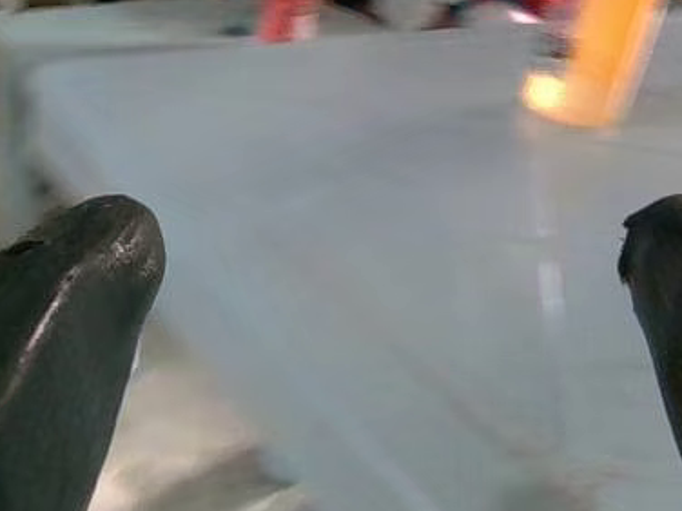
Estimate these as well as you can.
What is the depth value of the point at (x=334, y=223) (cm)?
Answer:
31.2cm
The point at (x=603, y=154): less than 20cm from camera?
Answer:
no
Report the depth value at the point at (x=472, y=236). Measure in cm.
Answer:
31.8cm
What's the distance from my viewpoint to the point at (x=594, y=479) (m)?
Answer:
0.222m
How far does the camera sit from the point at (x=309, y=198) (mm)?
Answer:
324mm
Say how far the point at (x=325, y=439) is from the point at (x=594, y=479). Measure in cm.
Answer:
7.9cm
